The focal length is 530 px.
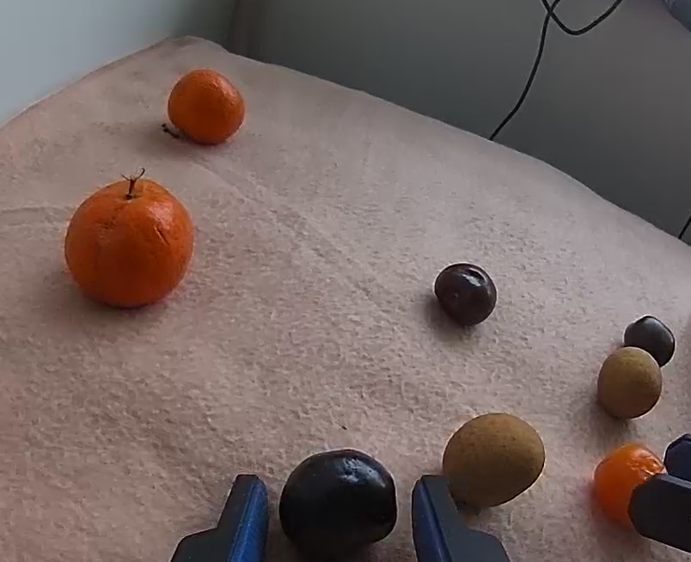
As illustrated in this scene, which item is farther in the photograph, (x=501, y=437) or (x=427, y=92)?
(x=427, y=92)

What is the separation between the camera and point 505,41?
424 mm

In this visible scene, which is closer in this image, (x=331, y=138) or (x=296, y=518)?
(x=296, y=518)

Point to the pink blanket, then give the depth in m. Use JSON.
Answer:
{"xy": [8, 471], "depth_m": 0.101}

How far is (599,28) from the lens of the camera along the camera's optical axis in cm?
39.7

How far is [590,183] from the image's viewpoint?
48.1 centimetres

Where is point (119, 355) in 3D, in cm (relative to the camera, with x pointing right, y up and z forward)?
(-6.3, -1.9, 13.7)

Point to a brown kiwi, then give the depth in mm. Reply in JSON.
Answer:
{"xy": [493, 458], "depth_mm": 124}

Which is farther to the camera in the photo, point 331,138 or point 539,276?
point 331,138

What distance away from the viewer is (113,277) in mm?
142

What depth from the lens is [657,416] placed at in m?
0.191

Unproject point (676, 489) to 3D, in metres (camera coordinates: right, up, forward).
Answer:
(0.090, -0.053, 0.114)

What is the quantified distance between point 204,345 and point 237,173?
10.1cm

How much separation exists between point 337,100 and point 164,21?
13.7 cm

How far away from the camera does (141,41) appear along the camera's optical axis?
0.989 ft

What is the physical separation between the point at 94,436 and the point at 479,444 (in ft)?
0.320

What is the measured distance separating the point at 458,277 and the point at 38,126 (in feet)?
0.634

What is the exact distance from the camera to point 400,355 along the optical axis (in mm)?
170

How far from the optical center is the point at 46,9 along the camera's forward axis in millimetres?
191
